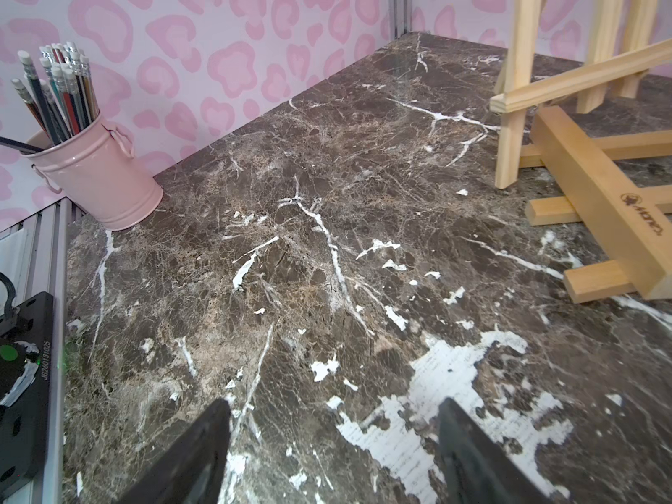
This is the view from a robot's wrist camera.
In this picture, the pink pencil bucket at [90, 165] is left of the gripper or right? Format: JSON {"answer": "left"}
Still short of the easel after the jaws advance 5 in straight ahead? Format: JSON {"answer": false}
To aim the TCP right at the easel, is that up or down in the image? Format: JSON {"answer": "up"}
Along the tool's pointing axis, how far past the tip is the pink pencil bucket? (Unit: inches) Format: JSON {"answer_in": 10.6}
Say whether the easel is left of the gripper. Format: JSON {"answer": false}
